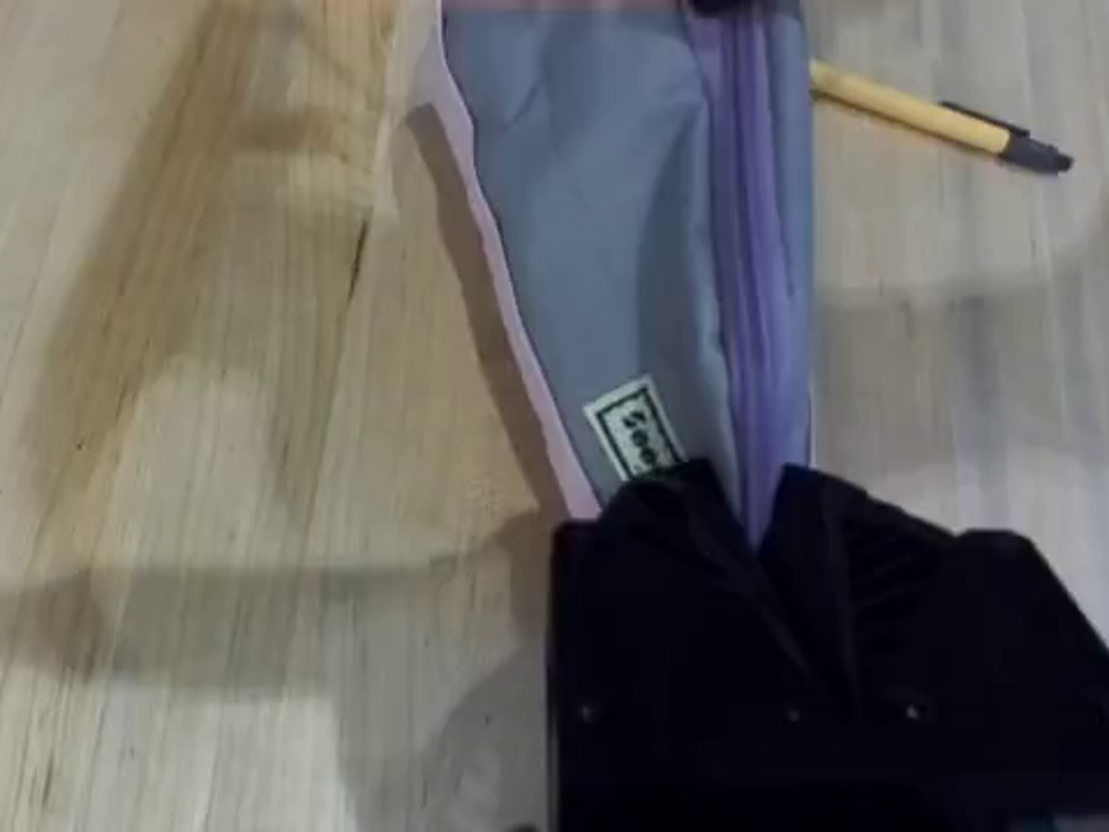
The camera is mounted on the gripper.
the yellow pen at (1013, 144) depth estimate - 36.1 centimetres
